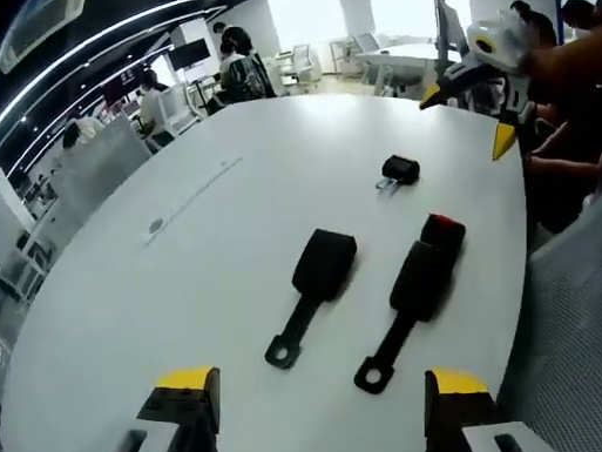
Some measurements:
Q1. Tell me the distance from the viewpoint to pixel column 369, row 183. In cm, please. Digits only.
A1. 36.4

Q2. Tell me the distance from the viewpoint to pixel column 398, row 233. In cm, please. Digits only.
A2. 28.7

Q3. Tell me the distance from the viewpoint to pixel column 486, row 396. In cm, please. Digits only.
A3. 5.7

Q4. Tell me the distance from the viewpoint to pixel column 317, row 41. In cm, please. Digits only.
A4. 354.2

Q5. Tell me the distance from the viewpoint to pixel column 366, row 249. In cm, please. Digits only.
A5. 28.2

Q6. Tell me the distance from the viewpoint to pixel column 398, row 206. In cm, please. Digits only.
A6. 31.9

